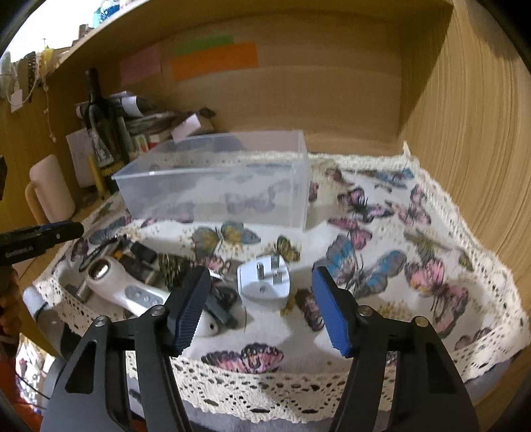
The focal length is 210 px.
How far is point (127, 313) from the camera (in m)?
0.147
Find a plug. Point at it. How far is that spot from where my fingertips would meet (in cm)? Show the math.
Where the fingertips would meet: at (262, 277), depth ≈ 12.9 cm
Plug: at (265, 282), depth ≈ 13.7 cm
Forward = object depth - fingertip depth = 13.7 - 12.9 = 0.8 cm
Right of the fingertips ≈ 0.3 cm
Down from the fingertips ≈ 0.6 cm
Straight-line distance = √(forward² + right² + down²) = √(0.8² + 0.3² + 0.6²) = 1.0 cm
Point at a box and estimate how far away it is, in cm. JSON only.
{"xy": [216, 179], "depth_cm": 20.7}
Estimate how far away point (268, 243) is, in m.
0.213
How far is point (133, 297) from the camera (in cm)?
14.3
